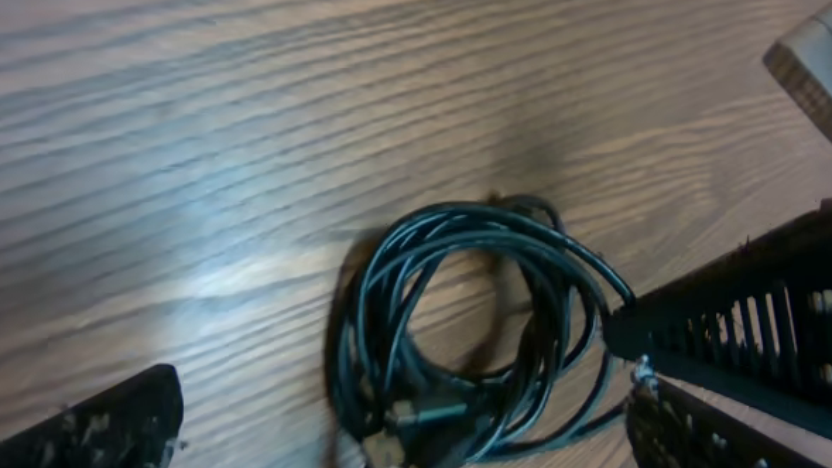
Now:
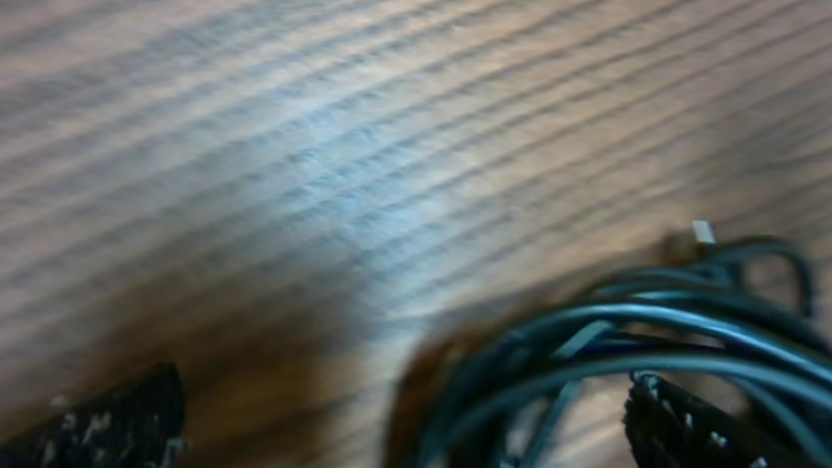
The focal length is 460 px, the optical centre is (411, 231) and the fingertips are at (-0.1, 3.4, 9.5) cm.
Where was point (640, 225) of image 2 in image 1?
[478, 190]
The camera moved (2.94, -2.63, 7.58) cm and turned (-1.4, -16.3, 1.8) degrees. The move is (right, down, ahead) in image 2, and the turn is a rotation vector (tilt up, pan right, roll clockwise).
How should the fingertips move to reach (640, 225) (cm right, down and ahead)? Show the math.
Match in image 1: (478, 190)
Lens distortion: small
Corrected for the turn = (478, 190) rotated by (1.4, 16.3, -1.8) degrees = (620, 170)
Shift in y = 170 - 225 = -55 px
Pixels from centre = 170 - 231 = -61 px
Depth = (focal length * move down - pixels from centre * move ahead) / shift = (460 * (-2.63) - (-61) * 7.58) / (-55) = (-1209.8 - (-462.38)) / (-55) = -747.42 / (-55) = 13.6 cm
Right of the camera = (x - centre x) * depth / focal length = (640 - 411) * 13.6 / 460 = 6.8 cm
Down from the camera = (y - centre y) * depth / focal length = (225 - 231) * 13.6 / 460 = -0.2 cm
Offset = (right, down, depth) - fingertips = (6.8, -0.2, 13.6) - (-0.1, 3.4, 9.5) = (6.9, -3.6, 4.1) cm
If I closed now, would that point be between the fingertips? no
